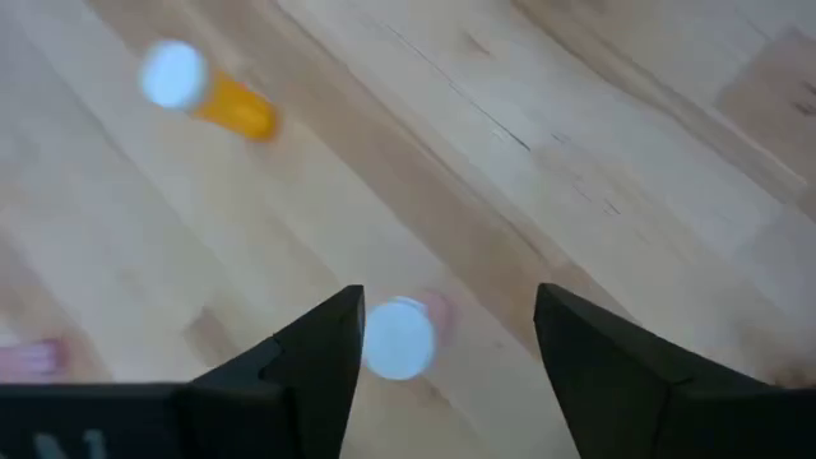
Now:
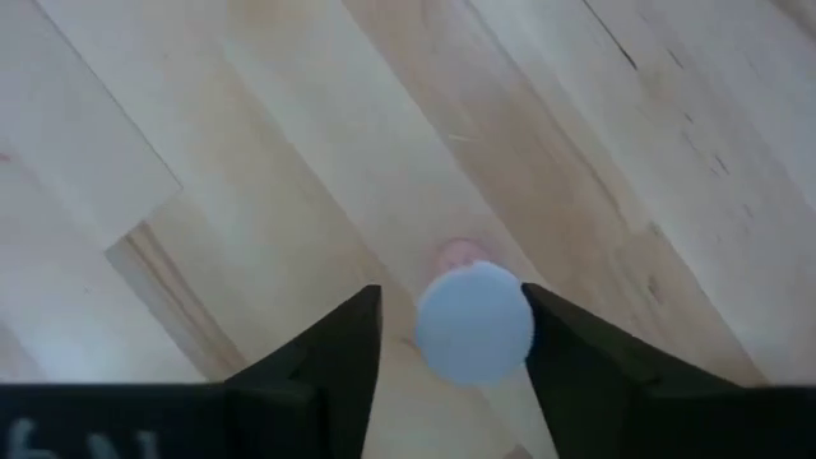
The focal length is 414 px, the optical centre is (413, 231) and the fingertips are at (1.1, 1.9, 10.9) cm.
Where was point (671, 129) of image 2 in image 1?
[567, 189]
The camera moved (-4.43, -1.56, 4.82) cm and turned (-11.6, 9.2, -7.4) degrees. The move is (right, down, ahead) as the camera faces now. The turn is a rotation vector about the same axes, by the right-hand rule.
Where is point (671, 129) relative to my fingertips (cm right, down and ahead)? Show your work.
Match in image 1: (567, 189)
Lens distortion: small
Corrected for the turn = (567, 189) rotated by (11.6, -9.2, 7.4) degrees = (509, 122)
Parallax in x = 509 - 671 = -162 px
Pixels from centre = 509 - 413 = 96 px
Depth = (focal length * move right - pixels from centre * move ahead) / parallax = (414 * (-4.43) - 96 * 4.82) / (-162) = (-1834.02 - 462.72) / (-162) = -2296.74 / (-162) = 14.2 cm
Right of the camera = (x - centre x) * depth / focal length = (671 - 413) * 14.2 / 414 = 8.8 cm
Down from the camera = (y - centre y) * depth / focal length = (129 - 231) * 14.2 / 414 = -3.5 cm
From the fingertips = (right, down, depth) - fingertips = (8.8, -3.5, 14.2) - (1.1, 1.9, 10.9) = (7.7, -5.4, 3.3) cm
Is that point where the fingertips would close? no
